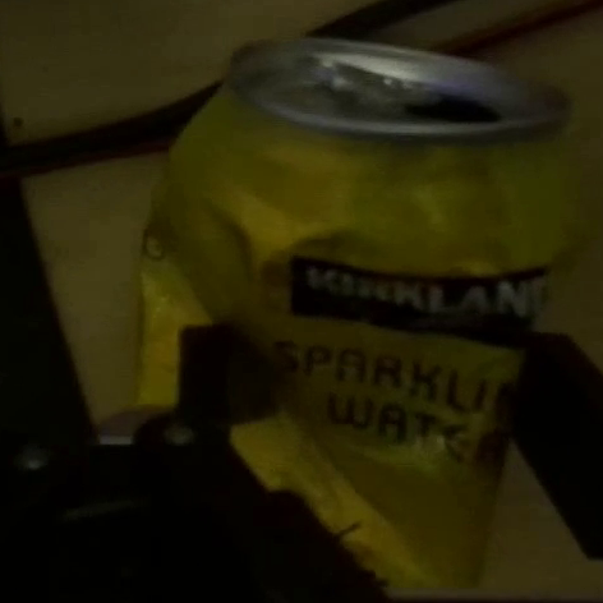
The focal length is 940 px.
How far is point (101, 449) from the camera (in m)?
0.126
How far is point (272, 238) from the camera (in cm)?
14.3
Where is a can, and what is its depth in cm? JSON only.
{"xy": [362, 217], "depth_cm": 13.8}
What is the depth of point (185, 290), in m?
0.161
